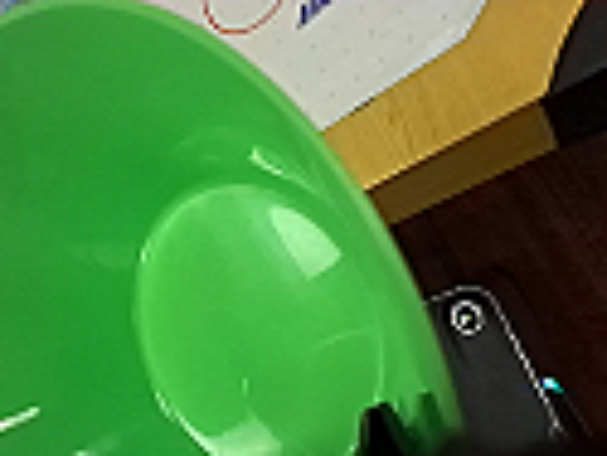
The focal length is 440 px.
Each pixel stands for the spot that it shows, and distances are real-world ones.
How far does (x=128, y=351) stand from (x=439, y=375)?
0.141 meters

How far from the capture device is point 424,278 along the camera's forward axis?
43.45 inches

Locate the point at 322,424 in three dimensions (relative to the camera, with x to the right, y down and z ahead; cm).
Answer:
(0.7, 6.7, 14.9)

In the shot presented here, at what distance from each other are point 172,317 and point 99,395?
0.041 meters

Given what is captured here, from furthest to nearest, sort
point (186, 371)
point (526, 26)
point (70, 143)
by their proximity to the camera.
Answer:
point (526, 26)
point (186, 371)
point (70, 143)

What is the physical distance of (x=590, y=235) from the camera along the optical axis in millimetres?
899

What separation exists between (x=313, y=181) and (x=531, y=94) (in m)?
0.198

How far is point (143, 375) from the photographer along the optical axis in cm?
18.6

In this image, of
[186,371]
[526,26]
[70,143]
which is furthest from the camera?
[526,26]

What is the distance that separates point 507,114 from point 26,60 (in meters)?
0.246

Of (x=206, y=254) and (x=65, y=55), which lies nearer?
(x=65, y=55)

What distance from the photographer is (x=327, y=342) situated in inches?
5.88

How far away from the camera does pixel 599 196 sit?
0.890 metres

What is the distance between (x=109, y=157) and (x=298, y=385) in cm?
10.7

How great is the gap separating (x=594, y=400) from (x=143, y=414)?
101.9cm

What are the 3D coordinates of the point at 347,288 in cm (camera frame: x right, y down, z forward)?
(1.5, 2.0, 14.4)

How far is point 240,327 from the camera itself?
0.167 metres

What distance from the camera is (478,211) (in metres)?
1.034

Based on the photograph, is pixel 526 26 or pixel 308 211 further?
pixel 526 26

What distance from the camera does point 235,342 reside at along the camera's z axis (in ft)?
0.553

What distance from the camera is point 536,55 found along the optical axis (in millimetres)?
257

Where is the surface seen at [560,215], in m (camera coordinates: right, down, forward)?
(0.566, -0.027, 0.932)

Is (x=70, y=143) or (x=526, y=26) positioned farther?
(x=526, y=26)
